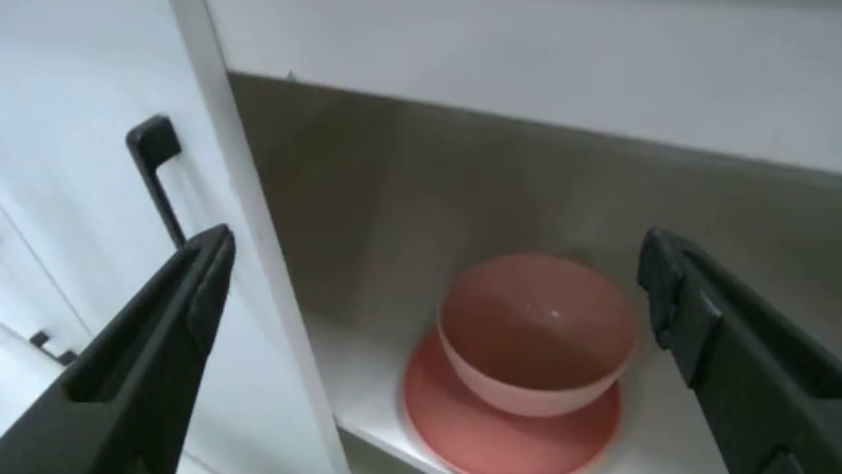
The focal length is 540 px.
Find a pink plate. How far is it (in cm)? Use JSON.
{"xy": [508, 450], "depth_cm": 37.8}
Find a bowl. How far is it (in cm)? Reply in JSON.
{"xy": [538, 320], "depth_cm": 44.0}
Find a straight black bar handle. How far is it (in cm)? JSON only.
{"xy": [153, 144], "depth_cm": 25.7}
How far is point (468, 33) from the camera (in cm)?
14.4
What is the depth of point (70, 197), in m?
0.379
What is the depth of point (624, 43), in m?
0.123
